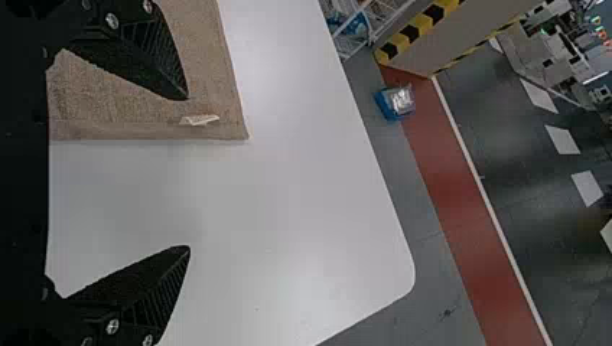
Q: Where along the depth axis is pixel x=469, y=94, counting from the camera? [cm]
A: I'd estimate 346.2cm.
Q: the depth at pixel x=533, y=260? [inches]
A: The camera is 109.1in from pixel x=533, y=260.
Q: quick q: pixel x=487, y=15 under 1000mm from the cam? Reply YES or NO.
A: NO
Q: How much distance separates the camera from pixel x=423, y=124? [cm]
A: 245.0cm.
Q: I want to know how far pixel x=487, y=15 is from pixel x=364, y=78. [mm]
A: 968mm or so.
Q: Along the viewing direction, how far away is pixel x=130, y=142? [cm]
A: It's about 25.7cm away.
